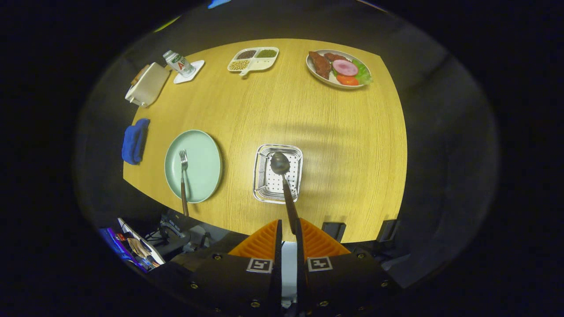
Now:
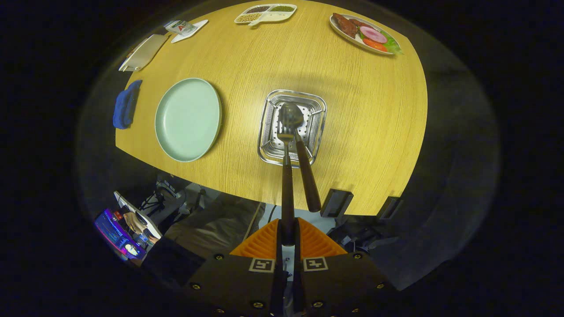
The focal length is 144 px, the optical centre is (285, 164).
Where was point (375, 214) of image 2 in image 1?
[374, 238]
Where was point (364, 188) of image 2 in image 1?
[356, 217]
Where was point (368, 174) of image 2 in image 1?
[357, 204]
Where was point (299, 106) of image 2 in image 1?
[286, 155]
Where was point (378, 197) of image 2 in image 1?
[373, 223]
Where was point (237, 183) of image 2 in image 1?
[240, 223]
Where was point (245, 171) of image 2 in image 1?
[246, 212]
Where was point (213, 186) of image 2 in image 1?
[219, 224]
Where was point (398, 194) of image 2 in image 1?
[394, 217]
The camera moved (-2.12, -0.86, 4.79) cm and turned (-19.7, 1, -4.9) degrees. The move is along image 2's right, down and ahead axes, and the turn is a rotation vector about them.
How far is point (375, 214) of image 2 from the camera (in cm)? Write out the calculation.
Match in image 1: (374, 238)
Lens distortion: too large to triangulate
Depth by eye ~ 32.4 cm
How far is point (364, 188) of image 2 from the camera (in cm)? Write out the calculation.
Match in image 1: (356, 217)
Lens distortion: too large to triangulate
Depth by eye ~ 29.9 cm
